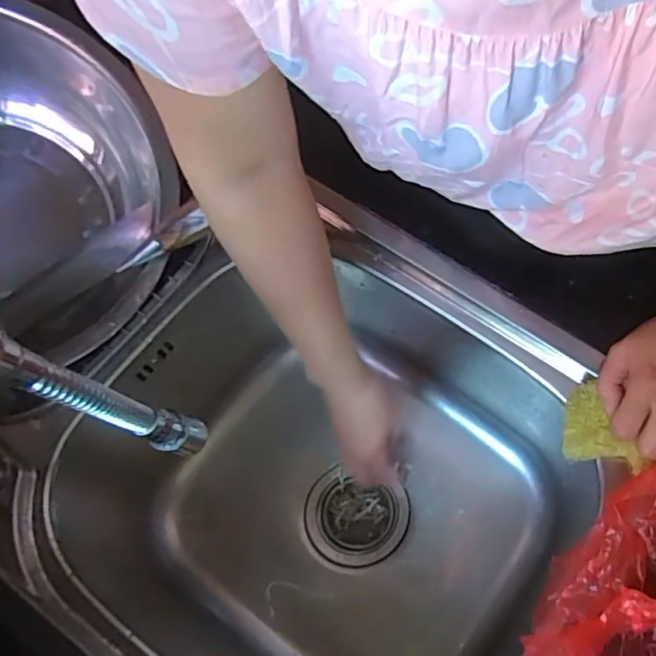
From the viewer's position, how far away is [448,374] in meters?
0.587

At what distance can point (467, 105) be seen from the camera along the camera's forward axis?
0.989 ft

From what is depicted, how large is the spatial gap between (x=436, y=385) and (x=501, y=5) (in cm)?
44.4

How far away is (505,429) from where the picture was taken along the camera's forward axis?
57.7 cm

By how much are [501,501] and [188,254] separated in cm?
38.7

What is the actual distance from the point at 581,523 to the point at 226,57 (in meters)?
0.442

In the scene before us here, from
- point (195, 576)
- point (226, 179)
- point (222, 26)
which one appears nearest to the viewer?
point (222, 26)

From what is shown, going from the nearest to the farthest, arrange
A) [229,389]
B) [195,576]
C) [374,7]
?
[374,7] < [195,576] < [229,389]

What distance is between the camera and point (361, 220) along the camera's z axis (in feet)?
1.713

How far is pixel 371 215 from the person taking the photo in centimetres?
52.0

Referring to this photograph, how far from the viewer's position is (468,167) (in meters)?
0.344

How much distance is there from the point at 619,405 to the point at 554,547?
0.187 m

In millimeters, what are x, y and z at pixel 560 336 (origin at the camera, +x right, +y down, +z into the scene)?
(190, 8, 454)

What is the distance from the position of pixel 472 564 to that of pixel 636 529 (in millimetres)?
237

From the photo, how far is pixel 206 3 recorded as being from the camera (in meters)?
0.289

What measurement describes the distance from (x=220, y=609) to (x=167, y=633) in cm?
4.9

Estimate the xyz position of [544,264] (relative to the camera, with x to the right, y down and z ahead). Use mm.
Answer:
(192, -54, 499)

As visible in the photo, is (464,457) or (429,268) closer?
(429,268)

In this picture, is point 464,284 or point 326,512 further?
point 326,512

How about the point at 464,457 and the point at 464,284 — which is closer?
the point at 464,284

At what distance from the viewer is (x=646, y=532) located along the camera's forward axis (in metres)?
0.365

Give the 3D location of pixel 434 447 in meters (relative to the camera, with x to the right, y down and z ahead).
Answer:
(0.123, 0.137, 0.640)

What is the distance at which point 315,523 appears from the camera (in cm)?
61.3
